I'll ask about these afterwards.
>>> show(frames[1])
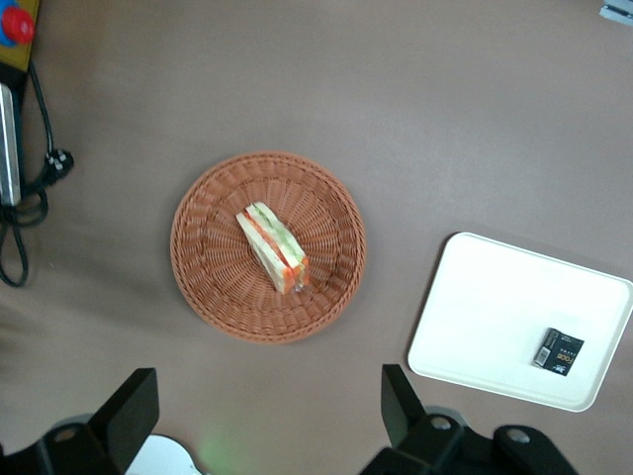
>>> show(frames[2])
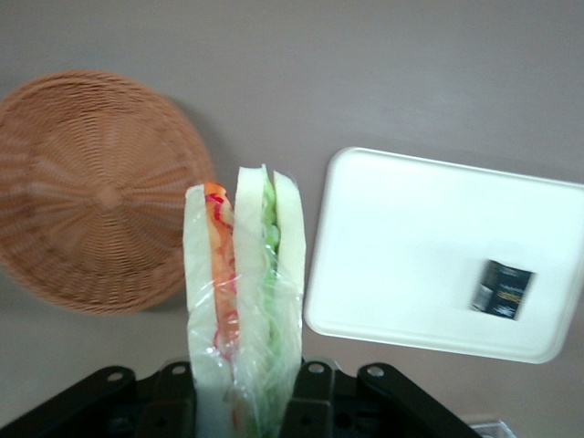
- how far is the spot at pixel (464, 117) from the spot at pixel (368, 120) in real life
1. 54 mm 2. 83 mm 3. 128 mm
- 3
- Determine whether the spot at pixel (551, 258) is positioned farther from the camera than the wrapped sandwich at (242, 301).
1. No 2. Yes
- 2
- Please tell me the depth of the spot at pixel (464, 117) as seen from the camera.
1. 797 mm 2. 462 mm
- 2
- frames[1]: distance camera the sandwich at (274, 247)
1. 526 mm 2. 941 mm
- 1
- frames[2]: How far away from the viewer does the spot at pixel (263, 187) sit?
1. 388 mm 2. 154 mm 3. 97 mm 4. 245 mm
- 2
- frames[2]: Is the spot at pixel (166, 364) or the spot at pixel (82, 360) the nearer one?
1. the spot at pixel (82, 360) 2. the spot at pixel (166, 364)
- 2
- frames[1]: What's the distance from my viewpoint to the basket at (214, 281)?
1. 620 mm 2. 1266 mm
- 1
